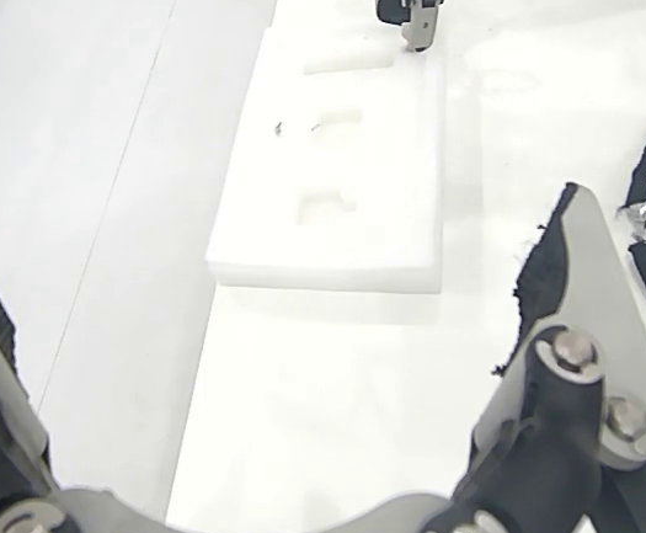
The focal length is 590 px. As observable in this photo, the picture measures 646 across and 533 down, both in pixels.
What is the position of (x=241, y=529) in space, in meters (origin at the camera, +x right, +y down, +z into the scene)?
(-0.060, 0.190, 0.461)

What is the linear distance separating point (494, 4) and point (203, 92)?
1.068 metres

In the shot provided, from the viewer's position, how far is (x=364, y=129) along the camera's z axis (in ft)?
1.823

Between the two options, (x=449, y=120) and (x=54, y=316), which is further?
(x=54, y=316)

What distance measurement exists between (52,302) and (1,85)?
95.1cm

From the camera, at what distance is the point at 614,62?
554 millimetres

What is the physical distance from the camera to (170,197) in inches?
55.48

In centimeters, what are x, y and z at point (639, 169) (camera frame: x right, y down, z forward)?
(25.3, -7.8, 49.0)

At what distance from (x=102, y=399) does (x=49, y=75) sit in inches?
44.79

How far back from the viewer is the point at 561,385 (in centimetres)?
8.9

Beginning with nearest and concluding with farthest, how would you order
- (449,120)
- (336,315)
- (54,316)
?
(336,315), (449,120), (54,316)

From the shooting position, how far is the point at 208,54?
160.9 centimetres

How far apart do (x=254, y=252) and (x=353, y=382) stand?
0.134 meters

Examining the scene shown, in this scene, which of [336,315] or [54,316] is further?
[54,316]

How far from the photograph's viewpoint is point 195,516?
47.4 centimetres

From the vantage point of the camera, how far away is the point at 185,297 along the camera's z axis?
127.8cm

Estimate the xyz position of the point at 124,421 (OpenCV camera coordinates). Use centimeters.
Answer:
(-39.2, 30.6, 119.6)

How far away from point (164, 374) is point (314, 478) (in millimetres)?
815

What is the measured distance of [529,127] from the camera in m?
0.548

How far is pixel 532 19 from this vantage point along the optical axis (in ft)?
1.977

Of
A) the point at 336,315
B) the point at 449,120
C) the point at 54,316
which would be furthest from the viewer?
the point at 54,316

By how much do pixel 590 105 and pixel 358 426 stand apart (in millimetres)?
347
